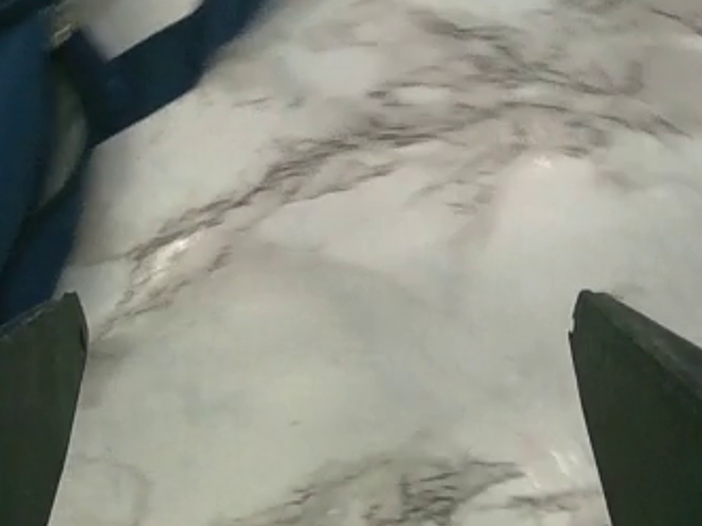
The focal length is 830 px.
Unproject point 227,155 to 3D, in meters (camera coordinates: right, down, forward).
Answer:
(-0.042, -0.037, 0.282)

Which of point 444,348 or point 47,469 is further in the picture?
point 444,348

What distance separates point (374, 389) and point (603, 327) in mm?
154

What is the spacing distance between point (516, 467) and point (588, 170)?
0.100m

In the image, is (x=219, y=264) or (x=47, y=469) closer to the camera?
(x=47, y=469)

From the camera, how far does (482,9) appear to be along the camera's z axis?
275mm

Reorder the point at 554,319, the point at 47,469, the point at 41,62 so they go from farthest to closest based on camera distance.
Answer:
the point at 554,319 → the point at 41,62 → the point at 47,469

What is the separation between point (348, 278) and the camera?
0.916ft

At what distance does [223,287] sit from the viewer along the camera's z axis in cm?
28.2

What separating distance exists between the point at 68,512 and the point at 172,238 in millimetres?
99

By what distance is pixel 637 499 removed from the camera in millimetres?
117

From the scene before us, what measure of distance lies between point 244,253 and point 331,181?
0.125 feet

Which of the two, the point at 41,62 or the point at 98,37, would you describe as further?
the point at 98,37

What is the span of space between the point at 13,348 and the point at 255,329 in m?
0.161

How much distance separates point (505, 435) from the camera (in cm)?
27.6

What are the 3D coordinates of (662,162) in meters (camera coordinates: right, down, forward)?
(0.103, -0.033, 0.271)

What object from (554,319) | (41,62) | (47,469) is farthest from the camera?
(554,319)

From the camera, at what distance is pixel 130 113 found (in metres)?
0.282

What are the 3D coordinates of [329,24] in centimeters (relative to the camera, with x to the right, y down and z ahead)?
(-0.7, -8.1, 27.9)

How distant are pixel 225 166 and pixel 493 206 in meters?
0.091

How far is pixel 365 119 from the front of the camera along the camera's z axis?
0.278 meters

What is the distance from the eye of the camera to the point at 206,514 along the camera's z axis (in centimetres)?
28.4

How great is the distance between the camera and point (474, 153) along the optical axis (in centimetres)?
27.5
